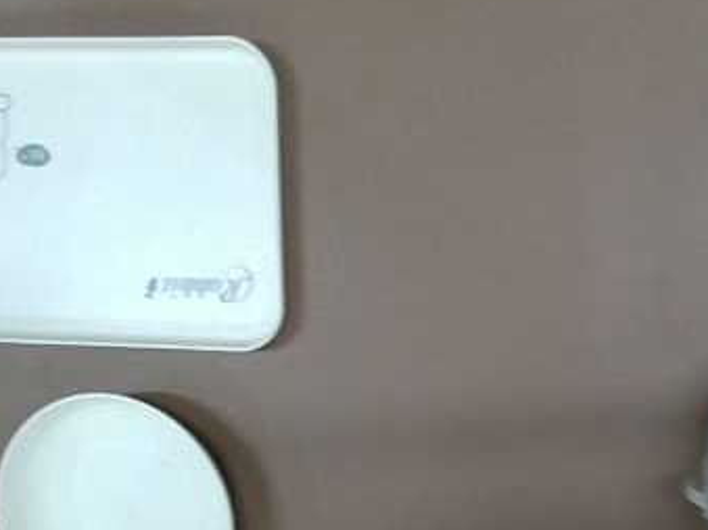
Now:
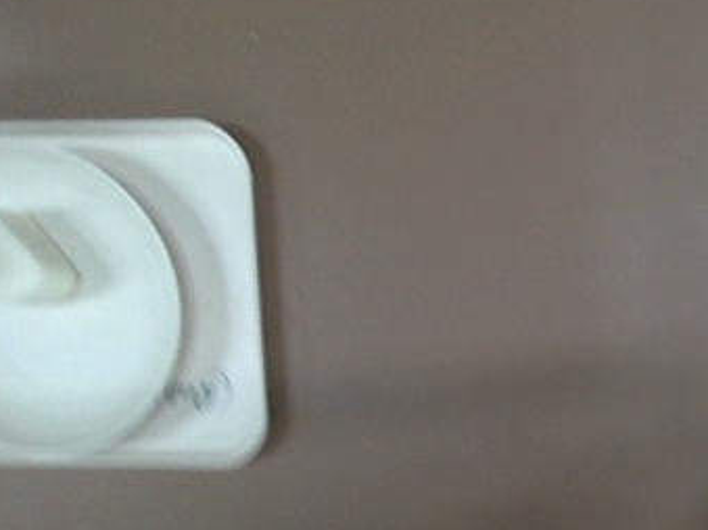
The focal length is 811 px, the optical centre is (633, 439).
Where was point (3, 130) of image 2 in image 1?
[56, 44]
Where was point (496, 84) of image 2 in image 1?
[494, 4]
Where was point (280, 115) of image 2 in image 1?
[301, 32]
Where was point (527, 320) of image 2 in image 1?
[518, 222]
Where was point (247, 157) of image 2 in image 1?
[274, 71]
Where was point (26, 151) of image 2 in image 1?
[76, 63]
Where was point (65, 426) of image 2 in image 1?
[102, 316]
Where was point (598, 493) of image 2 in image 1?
[579, 386]
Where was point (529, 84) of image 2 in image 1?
[525, 4]
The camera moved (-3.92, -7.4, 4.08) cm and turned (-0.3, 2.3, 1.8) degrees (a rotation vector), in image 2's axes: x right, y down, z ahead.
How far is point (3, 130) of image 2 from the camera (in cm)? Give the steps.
Match in image 1: (56, 44)
Lens distortion: too large to triangulate
Depth ≈ 51.9 cm
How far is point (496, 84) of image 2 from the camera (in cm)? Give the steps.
Match in image 1: (494, 4)
Lens distortion: small
With the camera's turn undone = (494, 4) rotated by (0.3, -2.3, -1.8) degrees = (446, 0)
Parallax in y = 0 − 84 = -84 px
Pixels from centre = 0 − 439 = -439 px
Depth = (focal length × move down − pixels from centre × move ahead) ÷ parallax = (811 × (-7.4) − (-439) × 4.08) ÷ (-84) = (-6001.4 − (-1791.12)) ÷ (-84) = -4210.28 ÷ (-84) = 50.1 cm
